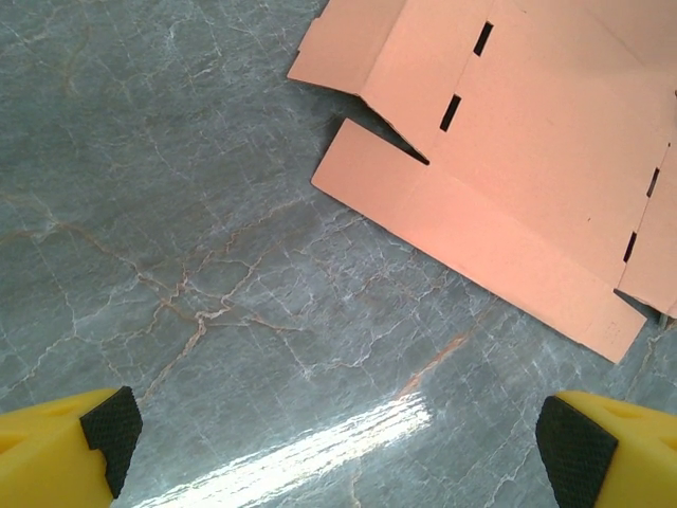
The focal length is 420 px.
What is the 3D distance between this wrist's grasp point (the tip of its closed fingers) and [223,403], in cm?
10.0

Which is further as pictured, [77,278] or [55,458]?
[77,278]

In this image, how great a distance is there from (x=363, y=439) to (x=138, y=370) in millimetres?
108

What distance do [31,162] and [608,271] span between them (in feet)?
0.957

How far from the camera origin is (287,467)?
186 mm

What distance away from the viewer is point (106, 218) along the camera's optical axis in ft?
0.535

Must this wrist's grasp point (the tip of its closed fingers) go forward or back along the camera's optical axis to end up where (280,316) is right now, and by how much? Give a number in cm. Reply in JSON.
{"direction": "forward", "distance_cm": 9.4}

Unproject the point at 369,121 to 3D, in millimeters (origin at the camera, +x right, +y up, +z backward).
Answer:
(18, 65, -202)

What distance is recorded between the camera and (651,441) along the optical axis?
6.6 cm

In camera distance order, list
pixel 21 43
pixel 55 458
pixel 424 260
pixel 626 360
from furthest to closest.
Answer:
pixel 626 360 → pixel 424 260 → pixel 21 43 → pixel 55 458

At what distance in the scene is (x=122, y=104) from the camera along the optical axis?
0.167m

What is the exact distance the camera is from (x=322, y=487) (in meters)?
0.191

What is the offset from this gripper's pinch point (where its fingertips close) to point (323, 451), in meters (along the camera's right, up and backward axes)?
(-0.006, -0.056, -0.099)

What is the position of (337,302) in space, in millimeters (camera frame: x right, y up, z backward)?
(2, -22, -197)

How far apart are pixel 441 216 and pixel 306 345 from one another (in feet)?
0.302

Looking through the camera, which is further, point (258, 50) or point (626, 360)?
point (626, 360)

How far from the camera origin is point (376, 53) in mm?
181

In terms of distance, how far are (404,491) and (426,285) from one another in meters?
0.104

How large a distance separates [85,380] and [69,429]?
4.02 inches

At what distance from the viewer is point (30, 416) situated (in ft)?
0.245

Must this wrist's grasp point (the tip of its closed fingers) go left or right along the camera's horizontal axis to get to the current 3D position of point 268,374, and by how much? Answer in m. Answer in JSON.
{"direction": "left", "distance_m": 0.030}

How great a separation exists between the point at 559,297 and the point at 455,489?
0.391ft

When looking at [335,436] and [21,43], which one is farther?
[335,436]

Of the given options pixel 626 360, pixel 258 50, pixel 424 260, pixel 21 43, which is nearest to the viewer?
pixel 21 43

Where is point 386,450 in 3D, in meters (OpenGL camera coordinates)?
(0.026, -0.096, -0.204)

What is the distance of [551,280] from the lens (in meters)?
0.231

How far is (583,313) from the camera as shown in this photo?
0.242 meters
